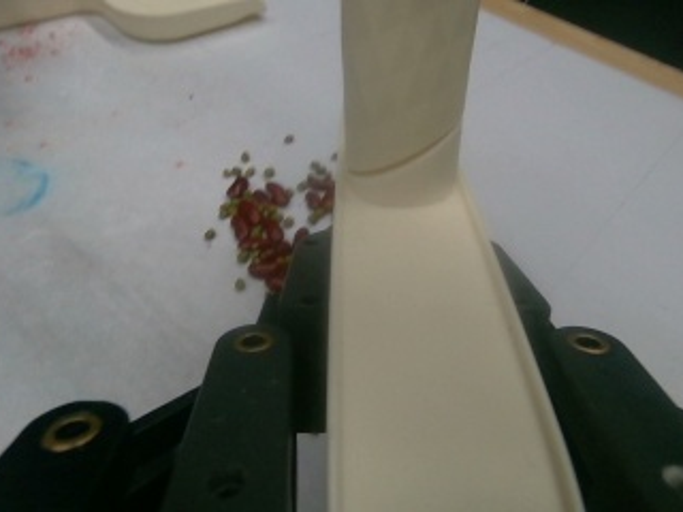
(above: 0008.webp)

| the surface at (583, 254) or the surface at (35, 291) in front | the surface at (35, 291) |
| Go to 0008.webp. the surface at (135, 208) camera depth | 0.22 m |
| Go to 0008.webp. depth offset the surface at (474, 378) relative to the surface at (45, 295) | -0.12 m |
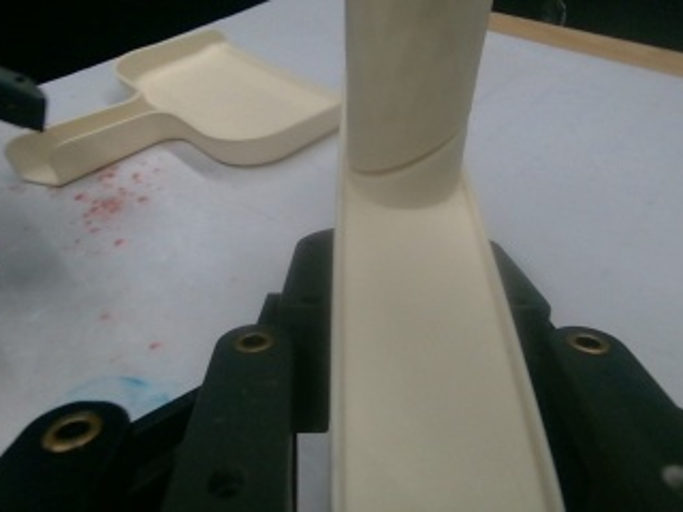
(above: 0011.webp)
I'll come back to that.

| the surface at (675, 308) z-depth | 0.18 m |
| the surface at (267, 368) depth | 0.07 m |
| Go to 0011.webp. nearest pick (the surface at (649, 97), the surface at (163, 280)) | the surface at (163, 280) |
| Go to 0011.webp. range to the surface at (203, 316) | 0.19 m |
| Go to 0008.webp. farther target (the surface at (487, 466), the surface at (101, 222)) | the surface at (101, 222) |
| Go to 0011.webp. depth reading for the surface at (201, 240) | 0.22 m |
